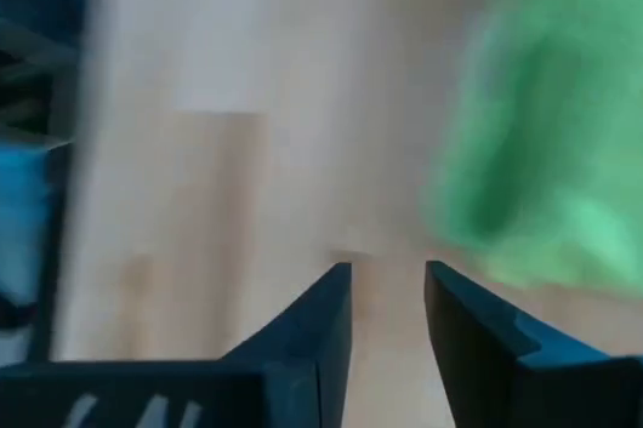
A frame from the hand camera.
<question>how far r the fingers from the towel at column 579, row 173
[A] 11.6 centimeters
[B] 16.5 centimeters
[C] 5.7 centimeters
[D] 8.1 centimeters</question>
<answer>[D]</answer>
